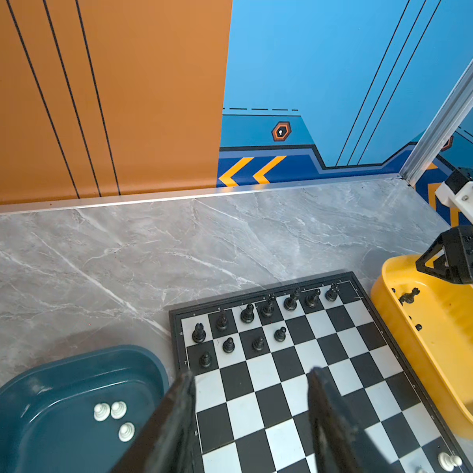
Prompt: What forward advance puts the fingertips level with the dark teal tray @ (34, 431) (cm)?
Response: Approximately 10.1 centimetres.

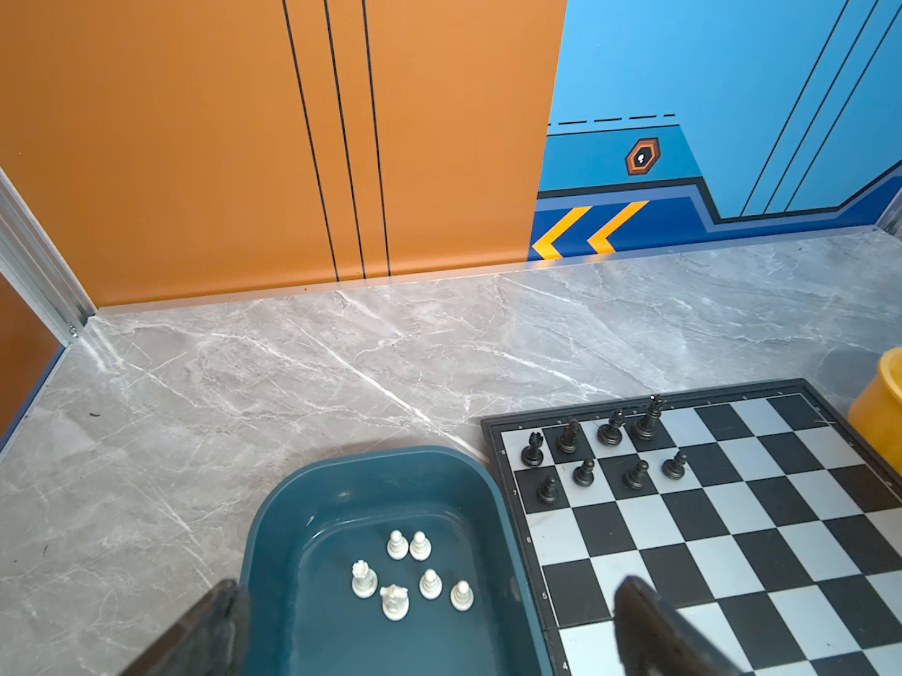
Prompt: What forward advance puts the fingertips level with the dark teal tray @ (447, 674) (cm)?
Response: Approximately 9.1 centimetres.

